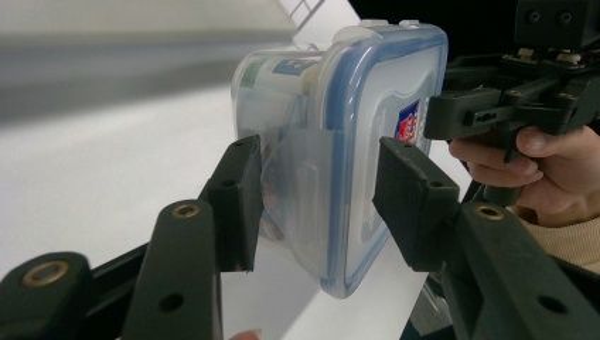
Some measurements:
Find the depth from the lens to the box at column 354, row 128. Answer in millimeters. 96 millimeters
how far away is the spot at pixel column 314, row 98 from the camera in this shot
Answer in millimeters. 95 millimeters
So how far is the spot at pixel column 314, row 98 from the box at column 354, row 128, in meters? 0.015 meters
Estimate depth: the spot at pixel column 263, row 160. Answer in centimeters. 12.0 centimeters
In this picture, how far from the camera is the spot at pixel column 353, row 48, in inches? 3.7 inches
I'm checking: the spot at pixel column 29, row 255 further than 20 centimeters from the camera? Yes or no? no
